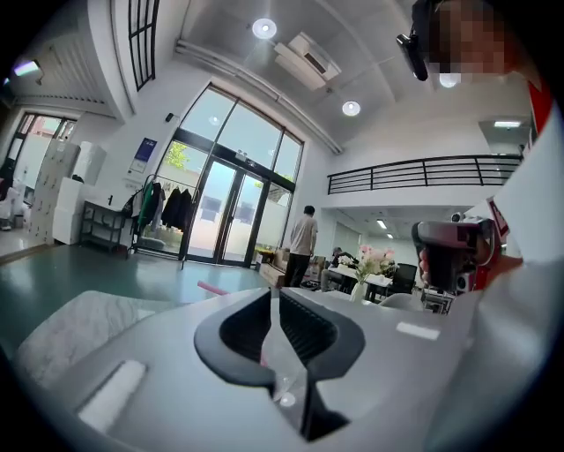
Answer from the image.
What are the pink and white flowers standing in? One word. Vase
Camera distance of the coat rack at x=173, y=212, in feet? 6.3 ft
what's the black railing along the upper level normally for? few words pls Keeping people from falling off
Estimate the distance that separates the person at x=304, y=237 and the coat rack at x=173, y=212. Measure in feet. 8.0 ft
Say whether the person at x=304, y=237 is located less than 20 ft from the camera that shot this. yes
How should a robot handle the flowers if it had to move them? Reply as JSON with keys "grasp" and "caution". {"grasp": "hold the vase gently around its body and keep it upright", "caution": "avoid squeezing or bumping the petals and stems"}
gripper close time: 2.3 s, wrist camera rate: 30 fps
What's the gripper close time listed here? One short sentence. The gripper close time is 2.3 s.
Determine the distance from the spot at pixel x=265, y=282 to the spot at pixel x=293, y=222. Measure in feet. 6.1 ft
